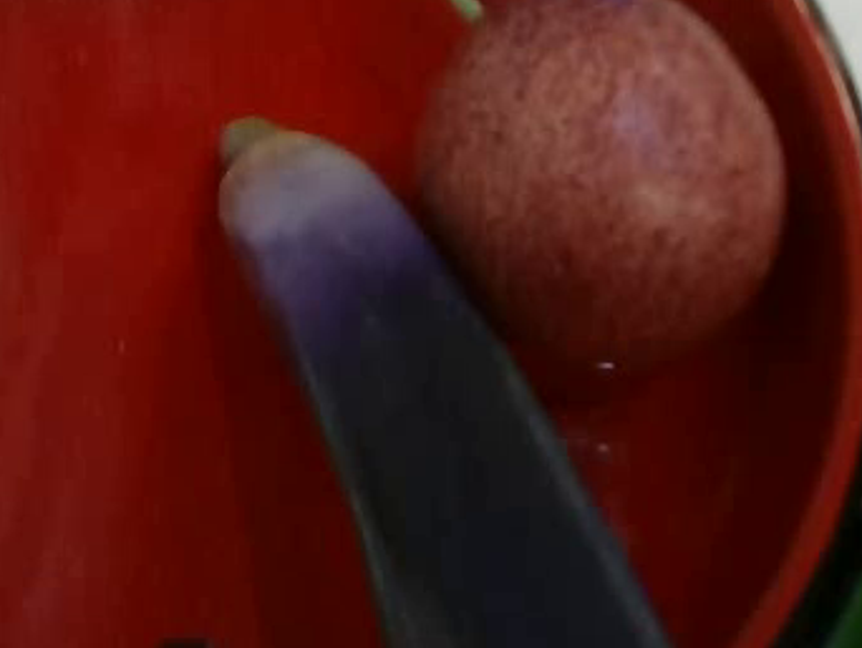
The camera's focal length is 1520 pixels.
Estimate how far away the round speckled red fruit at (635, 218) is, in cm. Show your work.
Real size ≈ 6.5 cm
Opposite edges: (495, 10), (715, 336)
Size in the image = √((715 - 495)² + (336 - 10)²) = 393 px
Depth = focal length × real size / size in the image = 1520 × 6.5 / 393 = 25.1 cm
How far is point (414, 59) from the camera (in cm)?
30.2
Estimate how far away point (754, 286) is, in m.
0.255
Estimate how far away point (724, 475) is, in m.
0.267
